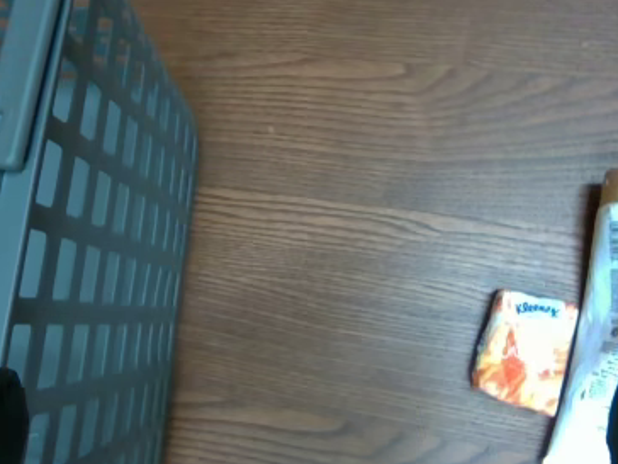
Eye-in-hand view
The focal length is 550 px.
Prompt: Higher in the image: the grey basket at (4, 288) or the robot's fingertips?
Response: the grey basket at (4, 288)

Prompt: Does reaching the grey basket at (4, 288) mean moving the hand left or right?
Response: left

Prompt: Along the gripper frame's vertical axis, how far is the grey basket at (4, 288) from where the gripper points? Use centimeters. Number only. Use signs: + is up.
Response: -3.2

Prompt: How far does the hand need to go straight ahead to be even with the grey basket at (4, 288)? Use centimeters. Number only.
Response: 7.9

